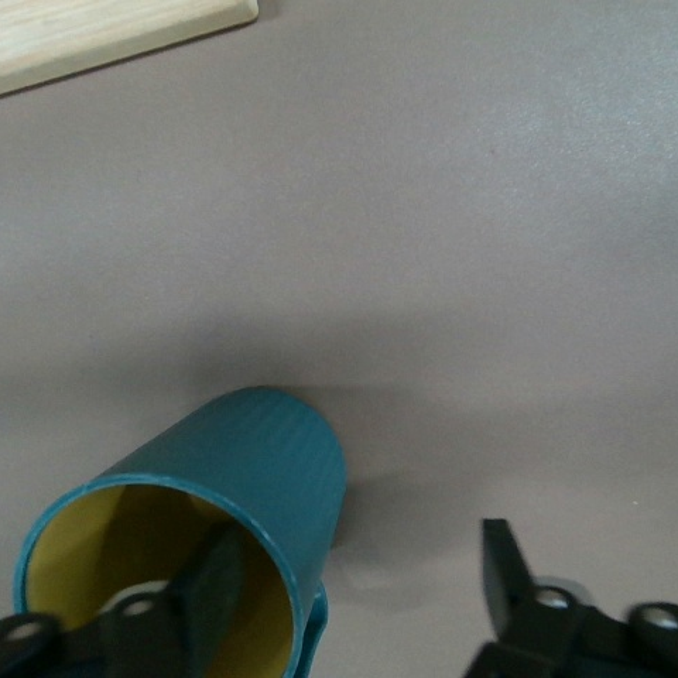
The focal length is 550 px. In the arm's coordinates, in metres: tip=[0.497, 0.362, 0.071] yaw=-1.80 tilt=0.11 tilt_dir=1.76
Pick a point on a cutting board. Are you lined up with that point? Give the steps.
Cutting board: pixel (2, 45)
Going straight down, the gripper lands at: (385, 455)
Offset right in the image ≈ -0.143 m
Offset up in the image ≈ 0.165 m
Image right, in the arm's axes = (cos(yaw), sin(yaw)) = (cos(-1.80), sin(-1.80)) = (-0.227, -0.974)
Image up, in the arm's axes = (-sin(yaw), cos(yaw)) = (0.974, -0.227)
Move = offset right × image right + offset up × image up = -0.143 × (-0.227, -0.974) + 0.165 × (0.974, -0.227) = (0.193, 0.102) m
Goal = tip + move = (0.497, 0.362) + (0.193, 0.102) = (0.690, 0.464) m
Distance to move = √(0.193² + 0.102²) = 0.218 m
Lined up (within 0.02 m)? 0.218 ≥ 0.02, so no
